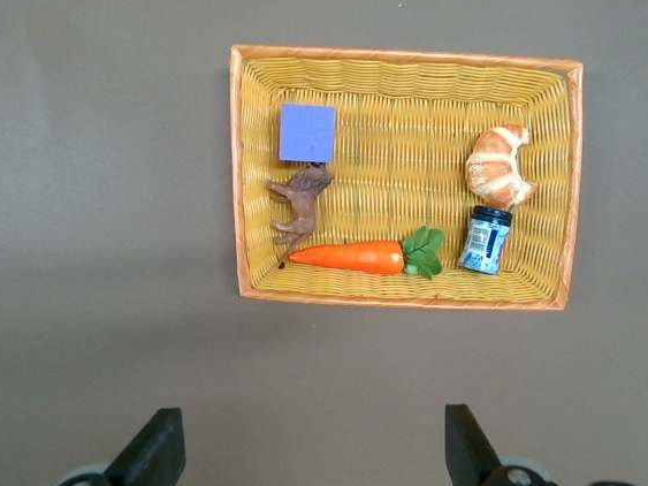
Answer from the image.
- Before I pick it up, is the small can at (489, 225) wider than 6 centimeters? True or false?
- False
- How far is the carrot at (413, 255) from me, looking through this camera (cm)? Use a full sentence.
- The estimated depth of the carrot at (413, 255) from the camera is 54.8 centimeters.
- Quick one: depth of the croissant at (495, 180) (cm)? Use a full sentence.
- The range from the camera to the croissant at (495, 180) is 52.1 centimeters.
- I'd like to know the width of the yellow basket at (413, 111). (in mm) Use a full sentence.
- The width across the yellow basket at (413, 111) works out to 393 millimeters.
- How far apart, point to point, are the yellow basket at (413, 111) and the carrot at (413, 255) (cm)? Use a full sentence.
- The actual distance between the yellow basket at (413, 111) and the carrot at (413, 255) is close to 17.9 centimeters.
